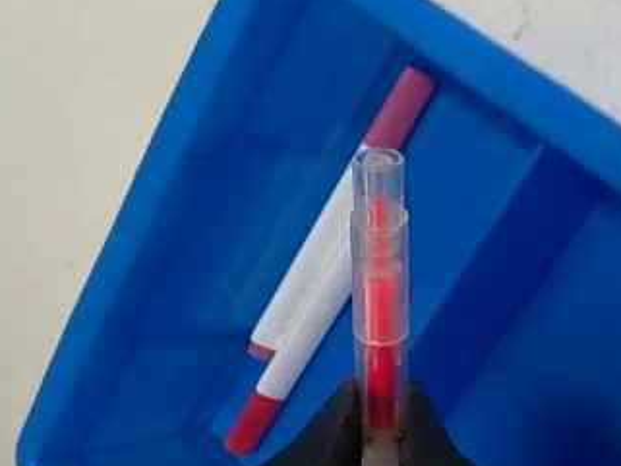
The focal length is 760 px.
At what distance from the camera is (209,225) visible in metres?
0.248

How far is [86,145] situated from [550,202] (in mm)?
255

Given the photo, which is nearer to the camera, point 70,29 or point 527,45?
point 527,45

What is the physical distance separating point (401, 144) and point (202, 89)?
7.8 cm

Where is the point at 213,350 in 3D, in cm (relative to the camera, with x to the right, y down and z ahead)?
(-3.6, 4.5, 29.0)

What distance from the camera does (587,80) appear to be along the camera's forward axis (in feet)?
0.765

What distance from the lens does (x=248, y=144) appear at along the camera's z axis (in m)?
0.237

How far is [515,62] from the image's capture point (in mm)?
158

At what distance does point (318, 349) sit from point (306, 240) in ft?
0.134

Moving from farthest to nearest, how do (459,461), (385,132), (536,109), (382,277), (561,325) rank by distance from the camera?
(385,132) > (561,325) > (536,109) > (382,277) > (459,461)

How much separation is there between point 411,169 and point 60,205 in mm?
205

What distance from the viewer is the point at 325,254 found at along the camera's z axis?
10.81 inches

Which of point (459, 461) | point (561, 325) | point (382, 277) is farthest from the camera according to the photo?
point (561, 325)

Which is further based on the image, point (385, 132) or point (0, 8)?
point (0, 8)

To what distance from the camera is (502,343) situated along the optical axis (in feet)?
0.787

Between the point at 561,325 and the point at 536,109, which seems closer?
the point at 536,109

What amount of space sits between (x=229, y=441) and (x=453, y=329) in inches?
4.88

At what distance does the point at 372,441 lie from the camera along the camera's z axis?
137 millimetres

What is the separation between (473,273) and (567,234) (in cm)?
4.4

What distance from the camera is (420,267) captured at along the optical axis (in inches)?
10.30

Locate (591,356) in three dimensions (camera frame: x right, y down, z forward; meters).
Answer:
(0.086, 0.038, 0.221)

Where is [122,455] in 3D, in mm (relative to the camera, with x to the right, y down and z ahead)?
(-68, 81, 280)

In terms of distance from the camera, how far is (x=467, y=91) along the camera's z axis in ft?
0.832
